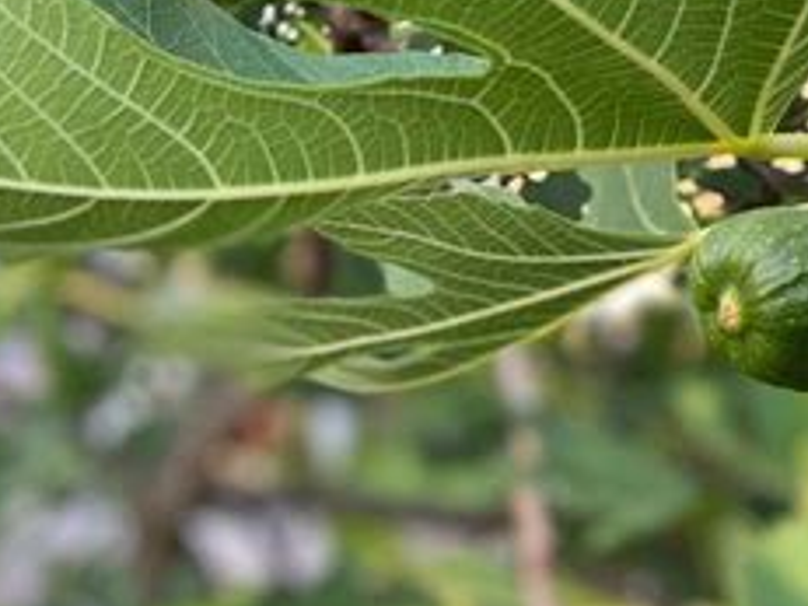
Range to the surface at [309, 141]?

61 cm

Where along the depth axis is the background leaf located at [442, 295], counting from the camera?

67 cm

i need the depth for the leaf midrib located at [246, 190]

61 cm

Estimate how far from the lens the surface at [117, 92] is.

60 cm

Camera distance of the surface at [683, 40]?

62 cm

What's the distance to the surface at [155, 82] from the camera position?

60 cm

